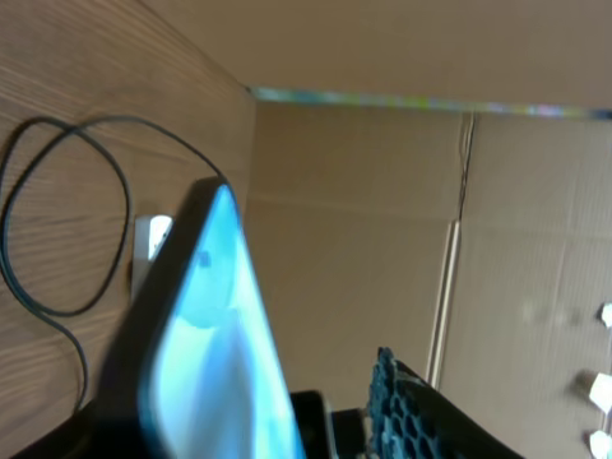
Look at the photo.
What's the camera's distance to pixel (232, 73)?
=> 741 mm.
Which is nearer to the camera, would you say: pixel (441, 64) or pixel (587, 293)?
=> Pixel (441, 64).
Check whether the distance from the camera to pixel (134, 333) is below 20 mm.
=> No.
